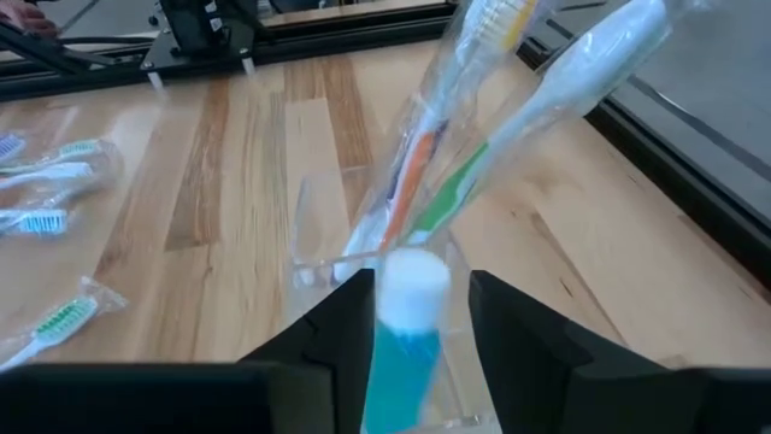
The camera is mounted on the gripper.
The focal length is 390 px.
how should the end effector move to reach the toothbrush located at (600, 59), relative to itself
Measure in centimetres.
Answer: 4.4 centimeters to the right, 5.9 centimeters up and 1.1 centimeters forward.
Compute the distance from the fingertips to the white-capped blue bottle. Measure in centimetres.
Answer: Roughly 1.7 centimeters.
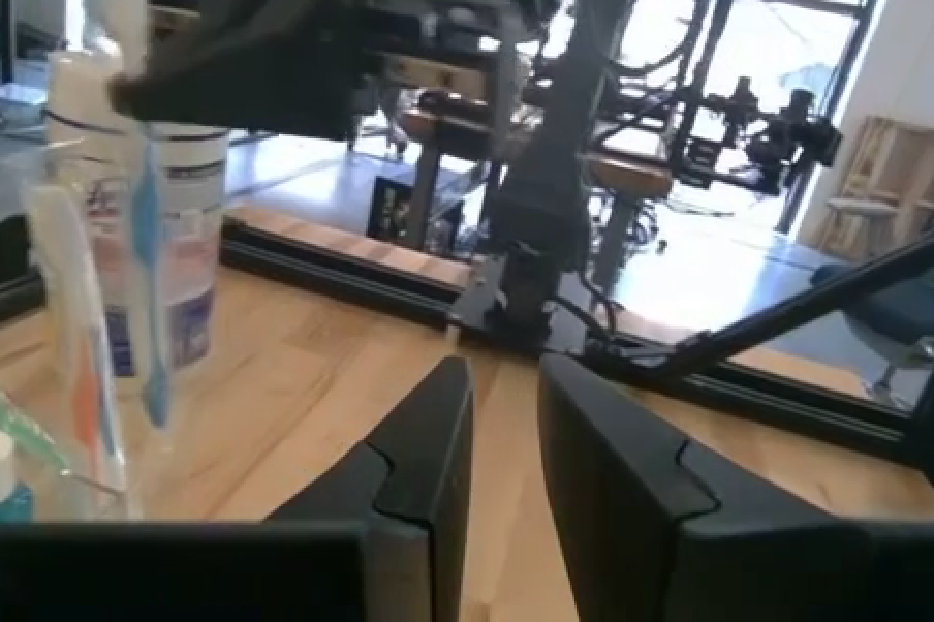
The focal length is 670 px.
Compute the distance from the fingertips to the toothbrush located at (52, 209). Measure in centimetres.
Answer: Roughly 20.4 centimeters.
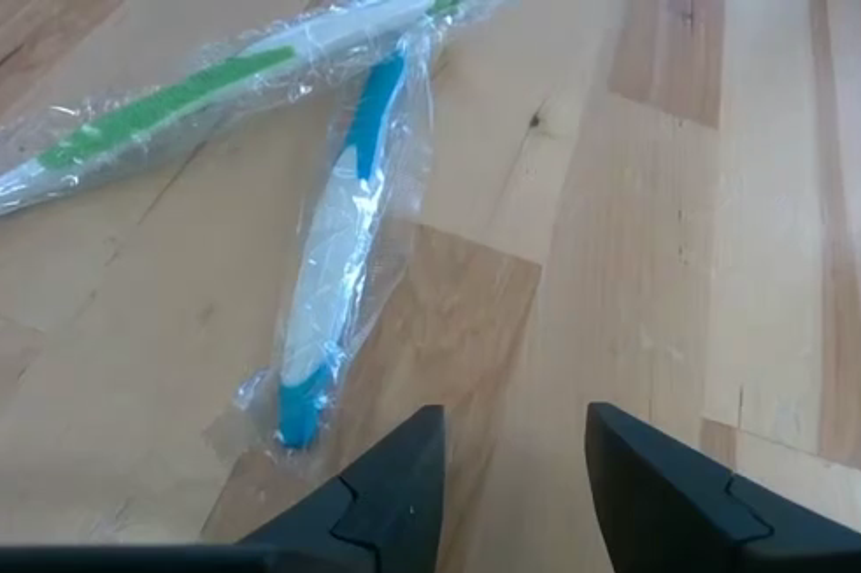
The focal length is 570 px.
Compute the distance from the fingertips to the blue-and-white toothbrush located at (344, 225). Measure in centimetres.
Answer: Roughly 5.9 centimeters.
